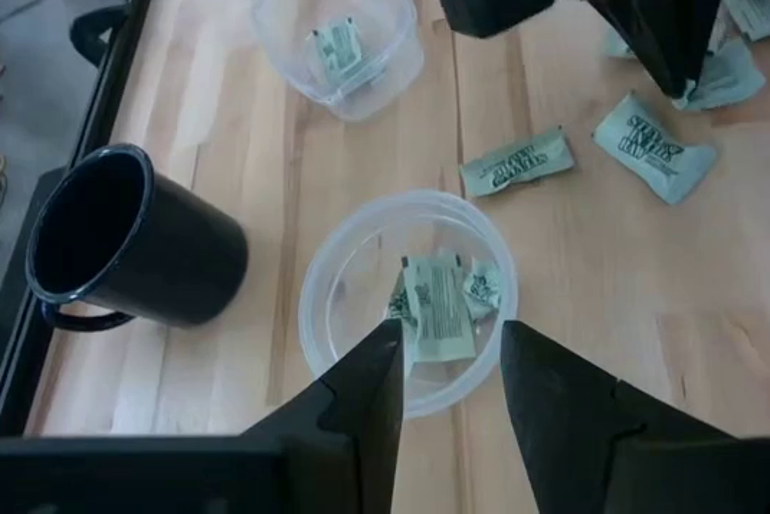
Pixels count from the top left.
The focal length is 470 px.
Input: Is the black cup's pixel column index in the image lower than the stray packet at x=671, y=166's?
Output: yes
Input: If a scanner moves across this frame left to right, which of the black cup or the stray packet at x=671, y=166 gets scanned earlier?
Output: the black cup
